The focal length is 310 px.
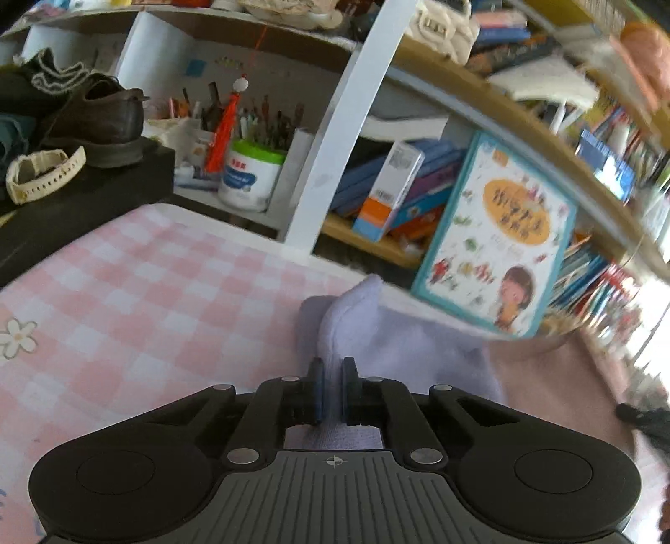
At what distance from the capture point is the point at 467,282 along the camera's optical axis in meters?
0.440

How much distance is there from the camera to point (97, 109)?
0.230 meters

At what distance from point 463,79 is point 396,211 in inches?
9.01

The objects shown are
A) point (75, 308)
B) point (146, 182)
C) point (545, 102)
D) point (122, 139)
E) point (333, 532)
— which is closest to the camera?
point (333, 532)

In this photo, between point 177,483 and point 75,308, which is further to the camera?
point 75,308

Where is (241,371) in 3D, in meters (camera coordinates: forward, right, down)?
(0.203, -0.065, 0.057)

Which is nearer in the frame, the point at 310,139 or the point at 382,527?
the point at 382,527

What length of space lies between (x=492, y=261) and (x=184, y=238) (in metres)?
0.431

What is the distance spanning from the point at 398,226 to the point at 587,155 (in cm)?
39.8

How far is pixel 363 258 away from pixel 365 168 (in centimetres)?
14.3

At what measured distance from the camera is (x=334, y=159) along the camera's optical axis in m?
0.374

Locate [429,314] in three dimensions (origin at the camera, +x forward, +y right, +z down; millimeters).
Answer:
(416, 128, 35)

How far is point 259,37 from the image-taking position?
41.1 cm

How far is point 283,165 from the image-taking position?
0.451 m

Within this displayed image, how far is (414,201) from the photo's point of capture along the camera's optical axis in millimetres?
483

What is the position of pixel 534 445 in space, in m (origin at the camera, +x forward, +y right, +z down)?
(0.056, 0.047, 0.037)

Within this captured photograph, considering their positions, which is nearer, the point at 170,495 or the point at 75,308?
the point at 170,495

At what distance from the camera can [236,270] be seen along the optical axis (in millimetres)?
313

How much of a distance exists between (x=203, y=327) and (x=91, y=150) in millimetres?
254

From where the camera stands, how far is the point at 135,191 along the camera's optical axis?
31.5 centimetres

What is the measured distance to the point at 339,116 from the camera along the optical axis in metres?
0.347

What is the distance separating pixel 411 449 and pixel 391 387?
3.6 centimetres

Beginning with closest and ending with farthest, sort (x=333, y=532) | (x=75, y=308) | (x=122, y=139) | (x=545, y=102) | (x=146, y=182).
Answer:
(x=333, y=532) < (x=75, y=308) < (x=122, y=139) < (x=146, y=182) < (x=545, y=102)
